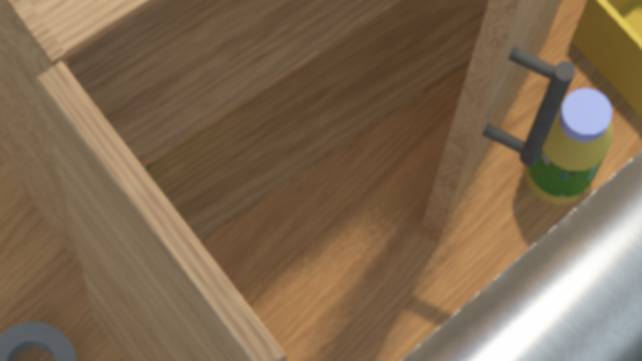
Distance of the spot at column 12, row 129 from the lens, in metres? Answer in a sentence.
The camera is 1.19 m from the spot at column 12, row 129.

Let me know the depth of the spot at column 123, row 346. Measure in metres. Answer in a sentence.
I'd estimate 1.26 m.

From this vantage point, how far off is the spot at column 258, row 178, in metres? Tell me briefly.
Roughly 1.33 m from the viewpoint.

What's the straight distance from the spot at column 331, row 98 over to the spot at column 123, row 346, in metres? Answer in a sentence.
I'd say 0.22 m.

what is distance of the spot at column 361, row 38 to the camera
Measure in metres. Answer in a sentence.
That's 1.36 m.

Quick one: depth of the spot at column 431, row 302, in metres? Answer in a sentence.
I'd say 1.31 m.

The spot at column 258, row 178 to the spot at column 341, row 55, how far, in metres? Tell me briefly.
Roughly 0.10 m.

